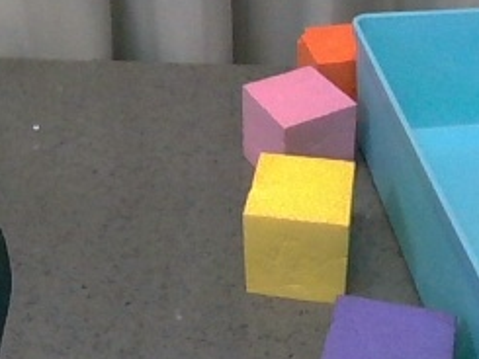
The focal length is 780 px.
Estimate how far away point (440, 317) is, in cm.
36.1
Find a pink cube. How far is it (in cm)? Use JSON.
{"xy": [298, 114], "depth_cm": 51.1}
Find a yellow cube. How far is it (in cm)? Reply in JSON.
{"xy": [298, 207], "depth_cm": 42.5}
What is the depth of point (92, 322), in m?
0.439
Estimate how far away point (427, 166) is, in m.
0.402
